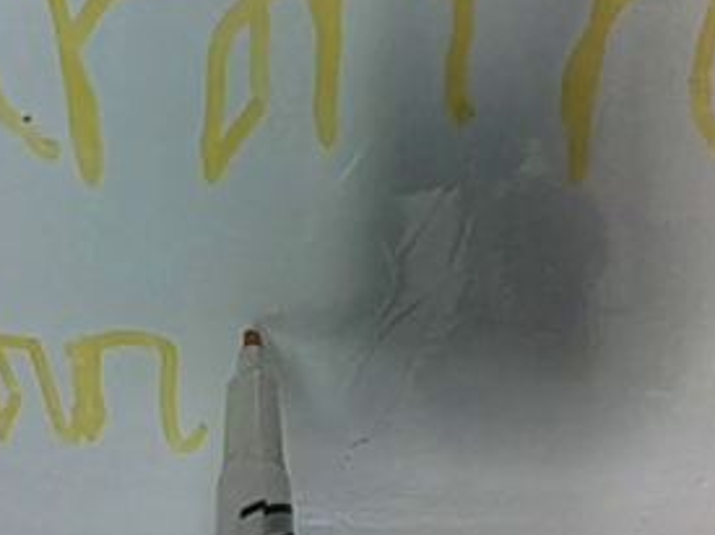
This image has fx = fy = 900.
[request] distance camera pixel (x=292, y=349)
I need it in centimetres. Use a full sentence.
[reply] The estimated depth of pixel (x=292, y=349) from the camera is 15.4 cm.
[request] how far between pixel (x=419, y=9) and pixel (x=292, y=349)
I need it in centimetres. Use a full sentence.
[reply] Taking depth into account, pixel (x=419, y=9) and pixel (x=292, y=349) are 6.3 cm apart.
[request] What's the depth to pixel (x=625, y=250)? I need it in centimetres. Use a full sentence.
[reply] Pixel (x=625, y=250) is at a depth of 13.7 cm.
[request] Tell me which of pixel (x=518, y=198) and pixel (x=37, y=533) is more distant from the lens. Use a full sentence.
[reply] Of pixel (x=518, y=198) and pixel (x=37, y=533), the camera is farther from pixel (x=37, y=533).
